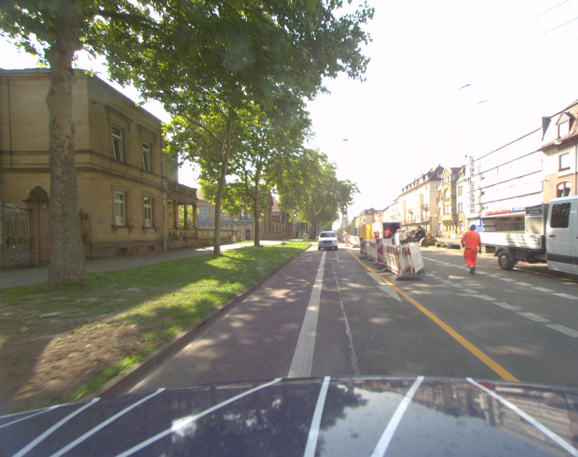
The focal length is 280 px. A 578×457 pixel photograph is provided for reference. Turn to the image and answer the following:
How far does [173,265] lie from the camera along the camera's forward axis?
13471mm

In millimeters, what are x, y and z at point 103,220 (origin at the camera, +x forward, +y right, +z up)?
(16653, -9841, 407)

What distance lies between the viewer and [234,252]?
65.8 ft

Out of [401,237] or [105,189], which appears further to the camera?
[401,237]

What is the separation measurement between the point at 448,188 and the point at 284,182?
4513 centimetres

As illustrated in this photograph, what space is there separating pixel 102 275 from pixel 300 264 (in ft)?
28.2

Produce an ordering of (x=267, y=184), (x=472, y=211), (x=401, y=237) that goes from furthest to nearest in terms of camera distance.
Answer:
(x=472, y=211) > (x=267, y=184) > (x=401, y=237)

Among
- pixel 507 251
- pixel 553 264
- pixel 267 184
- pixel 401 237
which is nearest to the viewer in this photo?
pixel 553 264

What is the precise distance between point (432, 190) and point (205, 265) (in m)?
73.1

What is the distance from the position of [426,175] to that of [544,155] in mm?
43766

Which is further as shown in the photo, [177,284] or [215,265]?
[215,265]

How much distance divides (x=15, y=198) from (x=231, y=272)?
42.5 feet

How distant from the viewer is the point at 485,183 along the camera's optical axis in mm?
44514

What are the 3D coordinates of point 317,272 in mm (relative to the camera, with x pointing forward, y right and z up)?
(11694, 1293, -1917)

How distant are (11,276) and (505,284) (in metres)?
16.6

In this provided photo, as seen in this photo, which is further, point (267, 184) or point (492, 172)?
point (492, 172)

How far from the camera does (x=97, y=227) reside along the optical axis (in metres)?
16.2

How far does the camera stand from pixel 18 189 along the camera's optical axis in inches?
644

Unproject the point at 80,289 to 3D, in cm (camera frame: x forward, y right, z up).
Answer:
(759, -504, -153)

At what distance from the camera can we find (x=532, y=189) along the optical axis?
33386 mm

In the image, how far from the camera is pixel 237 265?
44.3 feet

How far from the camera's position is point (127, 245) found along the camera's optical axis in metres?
18.2

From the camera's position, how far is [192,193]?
2710 centimetres
